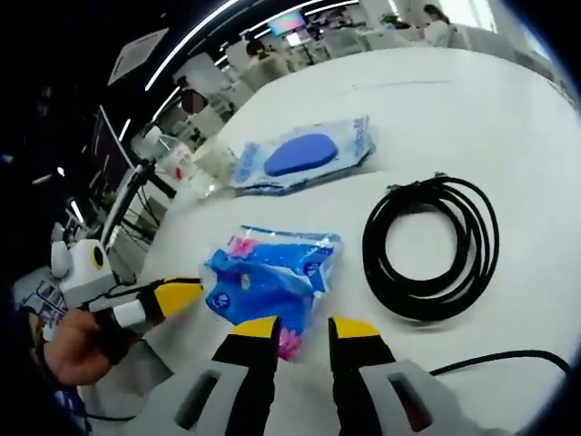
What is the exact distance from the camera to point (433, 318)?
3.69 inches

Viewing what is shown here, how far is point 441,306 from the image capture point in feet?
0.310

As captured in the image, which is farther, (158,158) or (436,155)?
(158,158)

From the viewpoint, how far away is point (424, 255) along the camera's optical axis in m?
0.128

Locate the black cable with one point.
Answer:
[435,247]

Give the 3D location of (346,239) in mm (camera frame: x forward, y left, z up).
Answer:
(169, -42, -12)

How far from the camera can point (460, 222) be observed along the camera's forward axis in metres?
0.123

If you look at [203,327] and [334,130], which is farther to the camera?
[334,130]

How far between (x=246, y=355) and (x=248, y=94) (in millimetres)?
3425

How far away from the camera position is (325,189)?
0.212 meters

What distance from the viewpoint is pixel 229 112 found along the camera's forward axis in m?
2.862

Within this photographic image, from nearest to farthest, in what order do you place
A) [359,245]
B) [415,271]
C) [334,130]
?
[415,271], [359,245], [334,130]

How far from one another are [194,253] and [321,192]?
214mm

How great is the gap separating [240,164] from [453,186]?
0.960 ft

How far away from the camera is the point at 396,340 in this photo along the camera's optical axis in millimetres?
107

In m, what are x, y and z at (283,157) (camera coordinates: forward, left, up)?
(0.267, 0.023, 0.100)

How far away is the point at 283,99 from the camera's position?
0.502 metres

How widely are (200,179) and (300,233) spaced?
25.0cm
